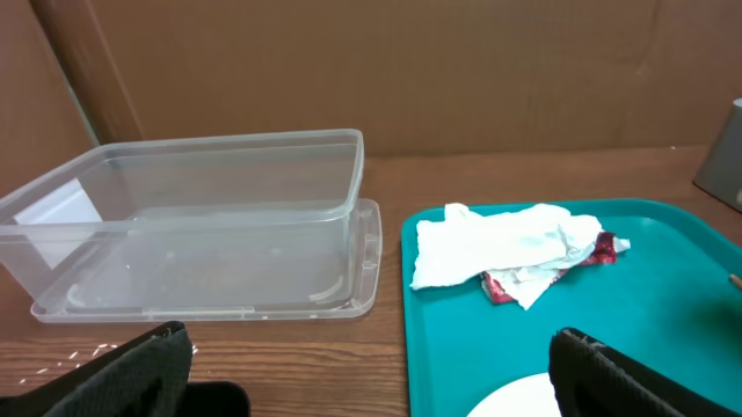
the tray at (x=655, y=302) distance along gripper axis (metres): 0.170
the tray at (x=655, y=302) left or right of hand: right
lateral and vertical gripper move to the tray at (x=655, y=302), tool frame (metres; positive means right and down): 0.232, 0.131
